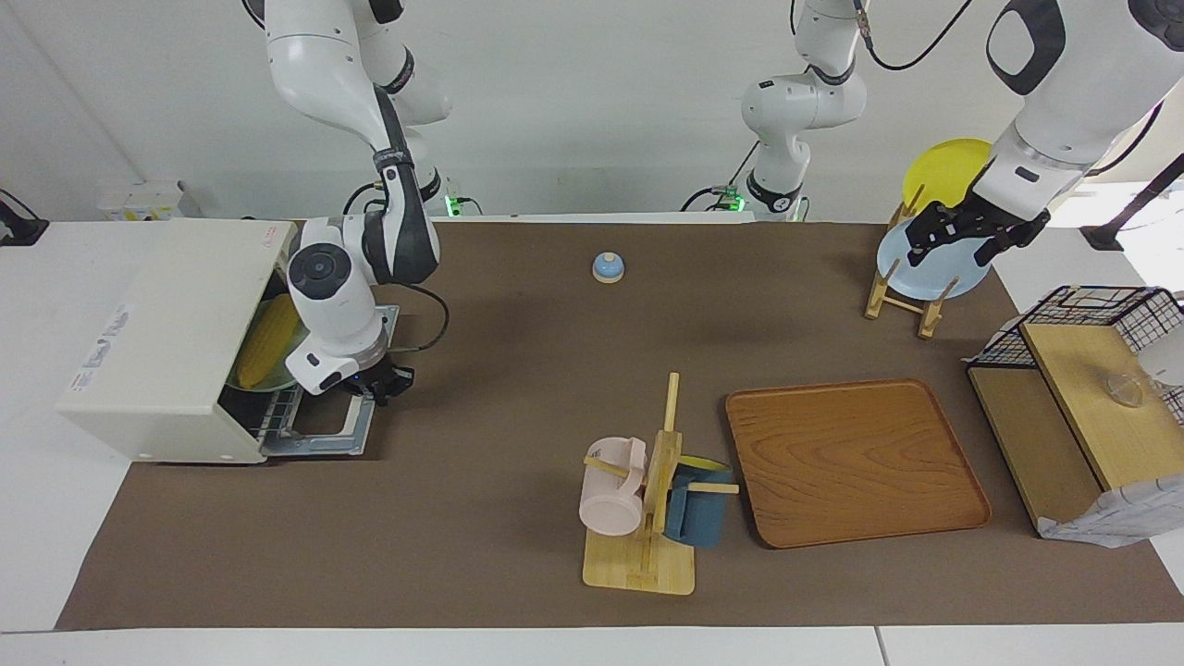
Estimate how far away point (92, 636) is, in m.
0.764
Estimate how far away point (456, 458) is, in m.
0.924
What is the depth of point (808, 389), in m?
0.997
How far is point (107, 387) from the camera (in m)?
0.752
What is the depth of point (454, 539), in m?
0.851
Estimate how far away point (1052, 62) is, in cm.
53.3
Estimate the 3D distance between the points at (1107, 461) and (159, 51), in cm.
219.9
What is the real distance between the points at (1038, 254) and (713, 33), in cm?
95.7
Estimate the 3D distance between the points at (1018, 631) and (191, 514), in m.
1.212
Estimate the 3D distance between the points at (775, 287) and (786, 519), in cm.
46.8
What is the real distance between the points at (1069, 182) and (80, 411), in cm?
118.1
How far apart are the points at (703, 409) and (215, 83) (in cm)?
161.5
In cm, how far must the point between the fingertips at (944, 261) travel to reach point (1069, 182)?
20.8
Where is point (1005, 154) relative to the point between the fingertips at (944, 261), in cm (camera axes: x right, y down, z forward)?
-5.1, -8.6, -18.3
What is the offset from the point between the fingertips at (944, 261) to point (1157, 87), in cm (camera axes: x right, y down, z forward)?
0.6, -11.2, -28.1
